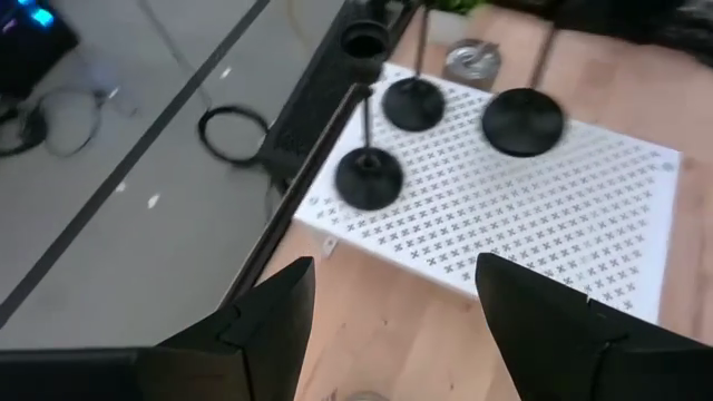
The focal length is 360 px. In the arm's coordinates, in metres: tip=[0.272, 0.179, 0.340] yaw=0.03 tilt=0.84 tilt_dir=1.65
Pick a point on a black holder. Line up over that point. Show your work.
Black holder: at (370, 172)
Spot straight below the gripper: (386, 361)
Gap right in the image ≈ -0.010 m
Gap up in the image ≈ 0.153 m
Image right, in the arm's axes = (cos(yaw), sin(yaw)) = (cos(0.03), sin(0.03)) = (1.000, 0.030)
Image up, in the arm's axes = (-sin(yaw), cos(yaw)) = (-0.030, 1.000)
Move = gap right * image right + gap up * image up = -0.010 * (1.000, 0.030) + 0.153 * (-0.030, 1.000) = (-0.015, 0.153) m
Target = tip + move = (0.272, 0.179) + (-0.015, 0.153) = (0.257, 0.332) m
Length of the move = sqrt((-0.015)^2 + 0.153^2) = 0.154 m
Lined up to begin with (within 0.02 m)? 0.154 >= 0.02, so no
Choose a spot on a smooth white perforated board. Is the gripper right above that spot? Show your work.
Smooth white perforated board: at (565, 209)
Spot straight below the gripper: (386, 361)
Gap right in the image ≈ 0.170 m
Gap up in the image ≈ 0.117 m
Image right, in the arm's axes = (cos(yaw), sin(yaw)) = (cos(0.03), sin(0.03)) = (1.000, 0.030)
Image up, in the arm's axes = (-sin(yaw), cos(yaw)) = (-0.030, 1.000)
Move = gap right * image right + gap up * image up = 0.170 * (1.000, 0.030) + 0.117 * (-0.030, 1.000) = (0.166, 0.122) m
Target = tip + move = (0.272, 0.179) + (0.166, 0.122) = (0.438, 0.301) m
Length of the move = sqrt(0.166^2 + 0.122^2) = 0.206 m
Lined up (within 0.02 m)? 0.206 >= 0.02, so no
